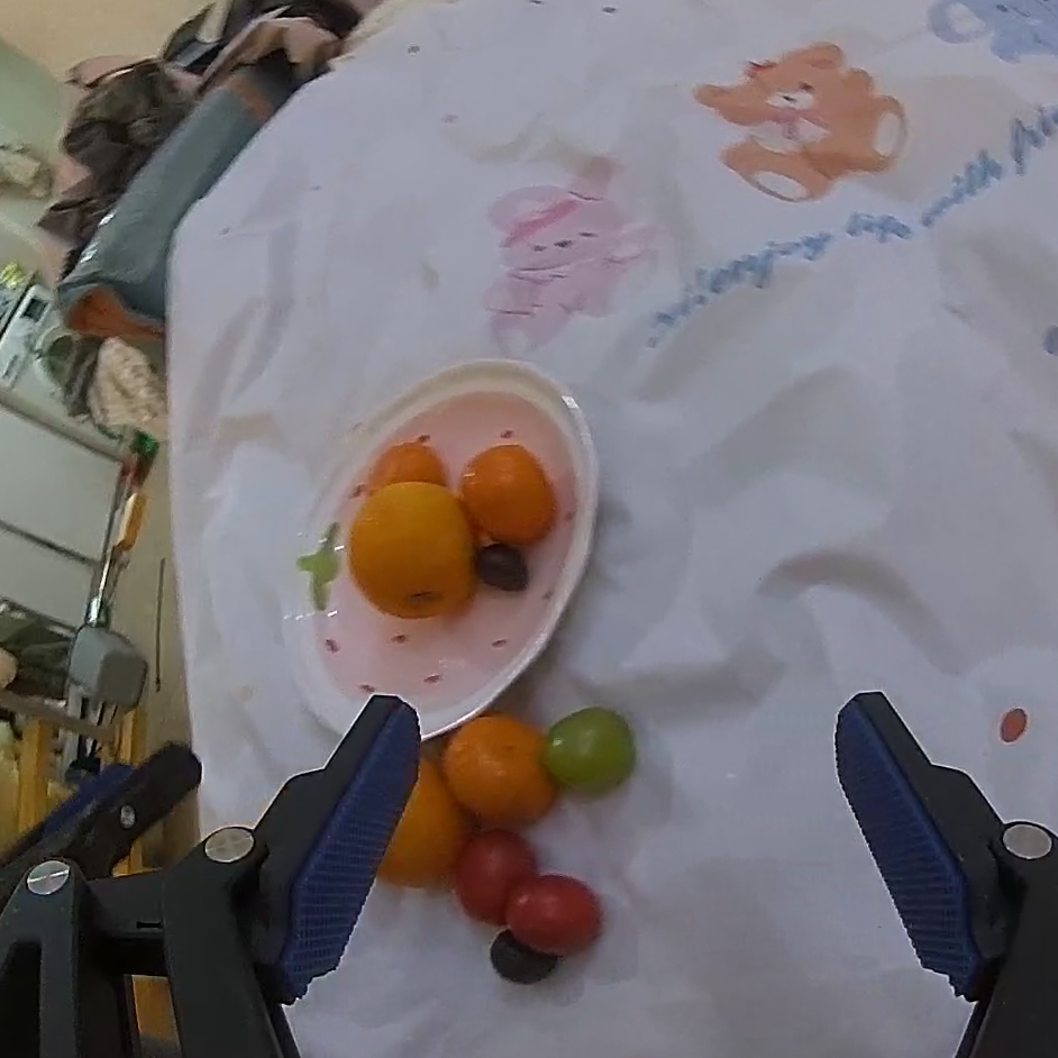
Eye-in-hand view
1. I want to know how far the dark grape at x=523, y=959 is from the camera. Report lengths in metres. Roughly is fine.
Around 0.21 m.
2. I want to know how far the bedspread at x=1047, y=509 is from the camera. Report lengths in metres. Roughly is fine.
Around 0.20 m.
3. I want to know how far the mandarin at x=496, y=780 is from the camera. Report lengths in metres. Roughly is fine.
Around 0.24 m.
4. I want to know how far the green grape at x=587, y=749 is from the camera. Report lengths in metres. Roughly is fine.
Around 0.24 m.
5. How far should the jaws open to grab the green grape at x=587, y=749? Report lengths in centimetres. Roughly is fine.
roughly 3 cm
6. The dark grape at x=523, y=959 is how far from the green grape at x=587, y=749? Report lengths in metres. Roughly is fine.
Around 0.08 m.
